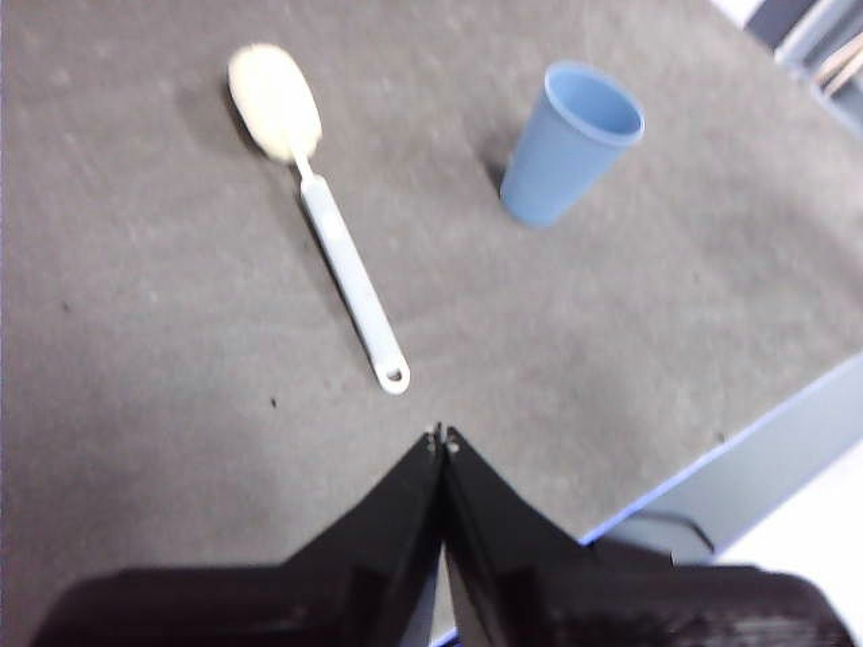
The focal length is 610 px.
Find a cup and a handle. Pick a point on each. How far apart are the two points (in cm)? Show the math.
Cup: pixel (553, 158), depth ≈ 46.3 cm
Handle: pixel (364, 303), depth ≈ 39.0 cm
Gap across the image ≈ 17.5 cm
Depth gap = 46.3 - 39.0 = 7.3 cm
Straight-line distance = √(gap across the image² + depth gap²) = √(17.5² + 7.3²) = 19.0 cm
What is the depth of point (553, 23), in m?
0.733
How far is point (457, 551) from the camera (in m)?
0.102
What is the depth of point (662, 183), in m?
0.619
